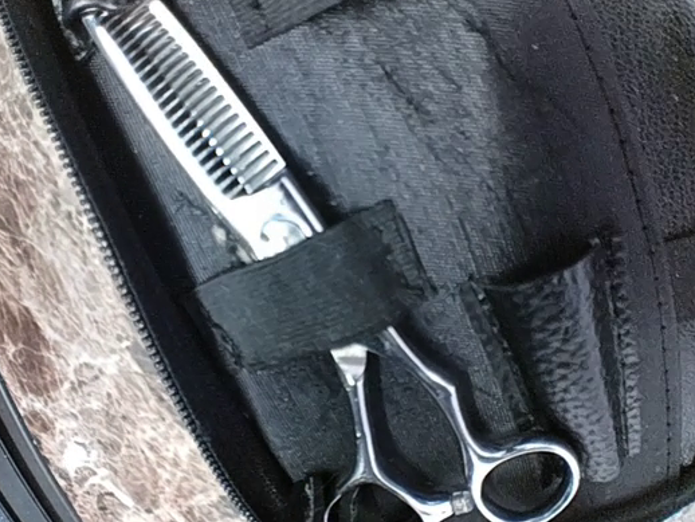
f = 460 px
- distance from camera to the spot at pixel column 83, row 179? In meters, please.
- 0.068 meters.
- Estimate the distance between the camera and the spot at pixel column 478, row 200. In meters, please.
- About 0.070 meters from the camera.
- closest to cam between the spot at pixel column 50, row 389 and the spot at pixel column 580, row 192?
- I'd say the spot at pixel column 580, row 192.
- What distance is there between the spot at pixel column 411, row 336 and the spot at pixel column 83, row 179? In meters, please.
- I'd say 0.063 meters.
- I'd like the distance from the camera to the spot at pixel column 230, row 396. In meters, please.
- The depth is 0.088 meters.
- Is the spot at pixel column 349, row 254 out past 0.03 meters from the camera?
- Yes
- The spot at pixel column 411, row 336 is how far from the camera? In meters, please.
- Somewhere near 0.078 meters.
